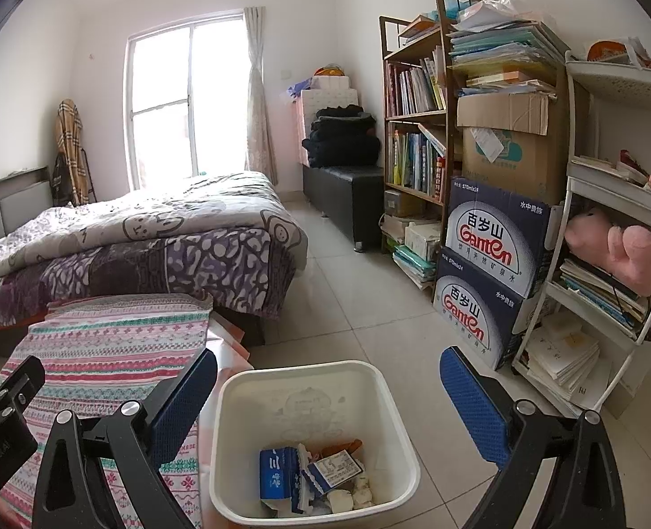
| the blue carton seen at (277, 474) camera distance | 14.6 inches |
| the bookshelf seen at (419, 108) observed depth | 34.1 inches |
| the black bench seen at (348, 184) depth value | 51.3 inches |
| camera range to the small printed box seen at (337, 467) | 15.1 inches |
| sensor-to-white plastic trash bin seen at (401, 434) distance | 10.6 inches |
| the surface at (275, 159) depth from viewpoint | 100.1 inches |
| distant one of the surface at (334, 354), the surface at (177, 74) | the surface at (177, 74) |
